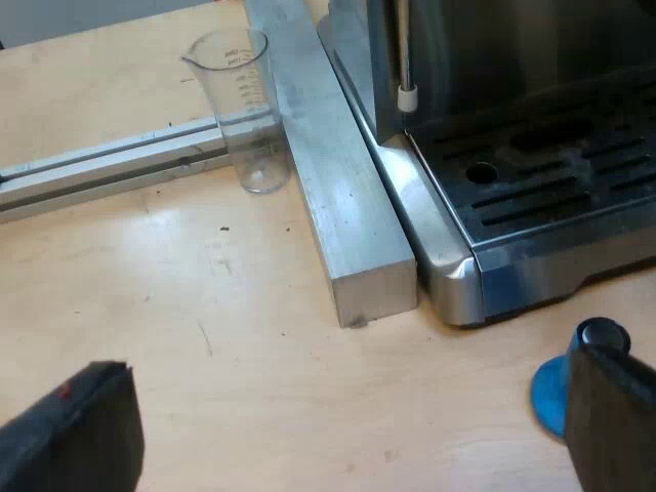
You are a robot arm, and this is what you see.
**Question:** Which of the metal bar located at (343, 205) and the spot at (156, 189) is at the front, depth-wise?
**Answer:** the metal bar located at (343, 205)

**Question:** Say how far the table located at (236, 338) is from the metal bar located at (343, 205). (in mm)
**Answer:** About 110 millimetres apart.

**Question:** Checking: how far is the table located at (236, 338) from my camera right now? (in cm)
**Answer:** Looks like 39.8 centimetres.

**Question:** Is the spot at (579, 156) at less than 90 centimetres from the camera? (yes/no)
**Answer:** yes

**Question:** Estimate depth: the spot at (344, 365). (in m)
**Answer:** Its depth is about 0.376 metres.

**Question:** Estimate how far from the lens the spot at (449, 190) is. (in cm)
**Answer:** The camera is 38.3 centimetres from the spot at (449, 190).

